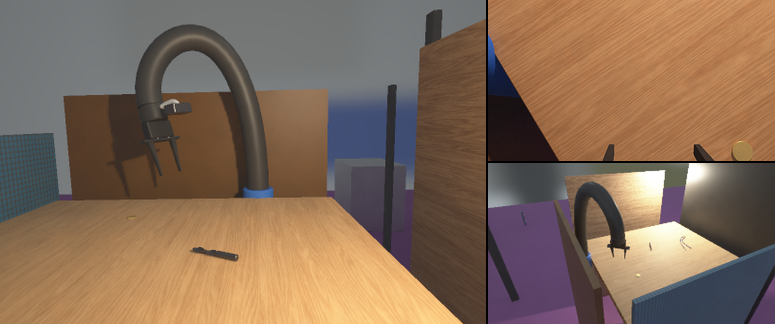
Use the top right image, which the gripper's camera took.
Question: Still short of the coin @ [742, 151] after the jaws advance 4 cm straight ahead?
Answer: Yes.

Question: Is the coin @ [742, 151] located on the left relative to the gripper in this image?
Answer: No.

